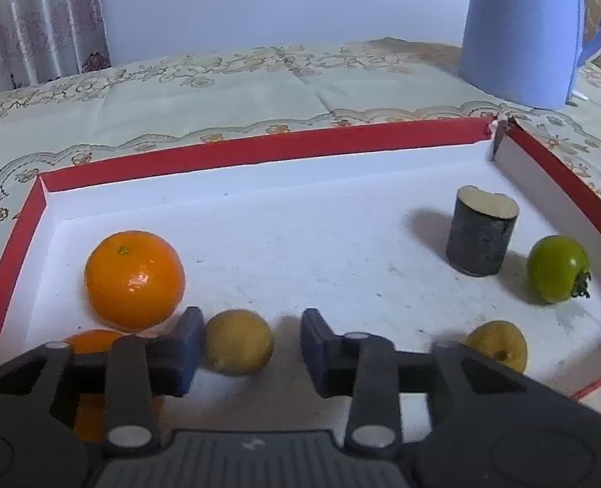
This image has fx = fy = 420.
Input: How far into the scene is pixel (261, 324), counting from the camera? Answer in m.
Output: 0.152
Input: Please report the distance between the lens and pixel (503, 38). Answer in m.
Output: 0.381
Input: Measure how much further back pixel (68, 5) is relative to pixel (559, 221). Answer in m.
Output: 0.661
